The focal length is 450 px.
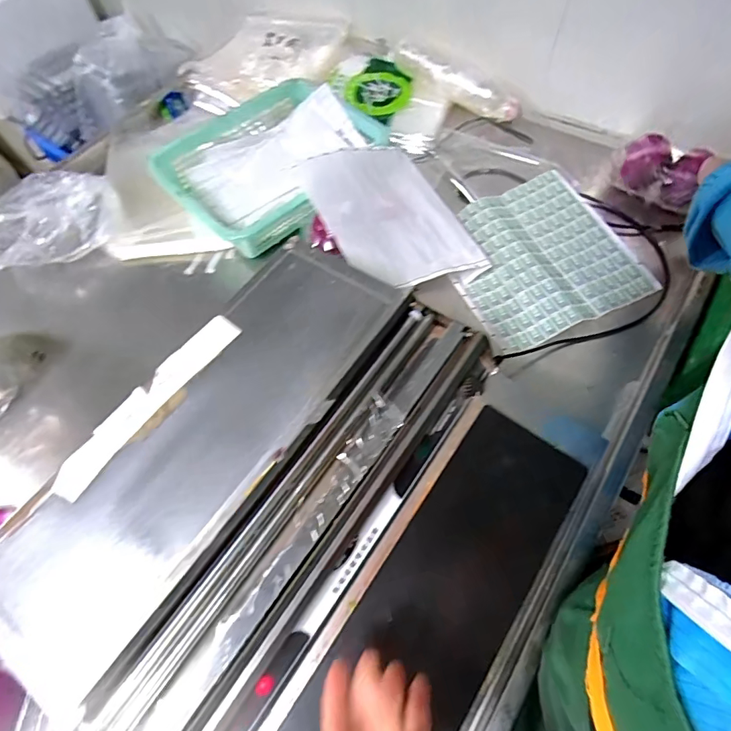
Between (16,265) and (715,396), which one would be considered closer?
(715,396)

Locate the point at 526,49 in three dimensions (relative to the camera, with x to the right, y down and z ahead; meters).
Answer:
(0.339, -0.666, 0.959)

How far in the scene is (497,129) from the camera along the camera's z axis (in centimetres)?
98.2

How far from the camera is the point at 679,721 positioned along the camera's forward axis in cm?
16.5

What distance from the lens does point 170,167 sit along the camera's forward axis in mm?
851

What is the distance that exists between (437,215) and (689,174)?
41.2 centimetres

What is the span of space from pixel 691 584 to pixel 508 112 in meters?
1.030

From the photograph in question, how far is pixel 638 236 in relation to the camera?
776 millimetres

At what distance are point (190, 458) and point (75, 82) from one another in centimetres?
164.4

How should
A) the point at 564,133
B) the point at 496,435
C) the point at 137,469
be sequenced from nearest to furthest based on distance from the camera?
the point at 137,469 < the point at 496,435 < the point at 564,133

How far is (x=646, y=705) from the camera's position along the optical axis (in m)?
0.181

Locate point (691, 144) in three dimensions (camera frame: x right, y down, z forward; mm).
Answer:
(620, -420, 864)

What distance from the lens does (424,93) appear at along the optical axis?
101.5cm

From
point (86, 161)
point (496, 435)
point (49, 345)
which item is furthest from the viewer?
point (86, 161)

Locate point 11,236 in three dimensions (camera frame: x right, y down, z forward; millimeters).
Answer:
(-616, -225, 791)

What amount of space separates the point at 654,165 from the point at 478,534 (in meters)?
0.714

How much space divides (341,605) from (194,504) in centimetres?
16.4

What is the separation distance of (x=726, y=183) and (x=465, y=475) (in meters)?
0.477

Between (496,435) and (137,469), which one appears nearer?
(137,469)

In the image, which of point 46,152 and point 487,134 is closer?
point 487,134

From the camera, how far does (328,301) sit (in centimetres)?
52.4

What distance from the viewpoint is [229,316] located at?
1.706 feet

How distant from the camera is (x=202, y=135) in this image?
946 mm
